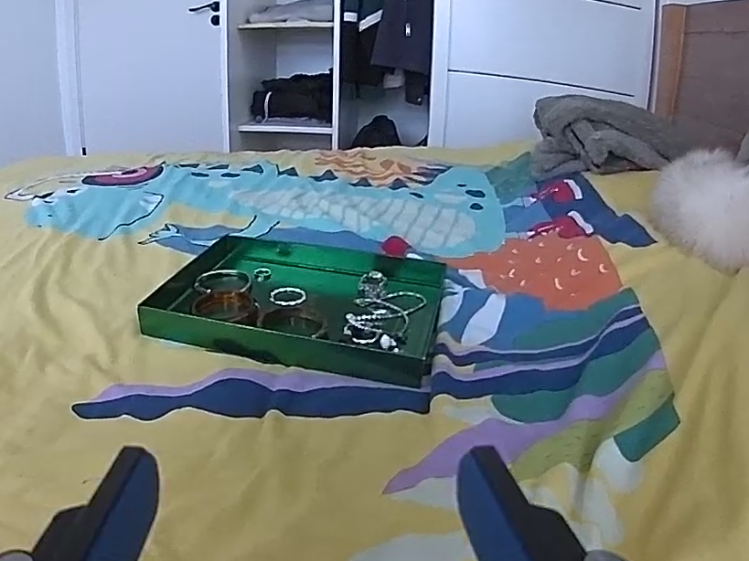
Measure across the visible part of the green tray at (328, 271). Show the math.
Actual size ≈ 31.1 cm
Edges: (165, 281), (436, 326)
Size in the image = √((436 - 165)² + (326 - 281)²) = 275 px
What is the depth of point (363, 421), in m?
0.46
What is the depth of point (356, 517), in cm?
35.8
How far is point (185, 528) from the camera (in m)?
0.35
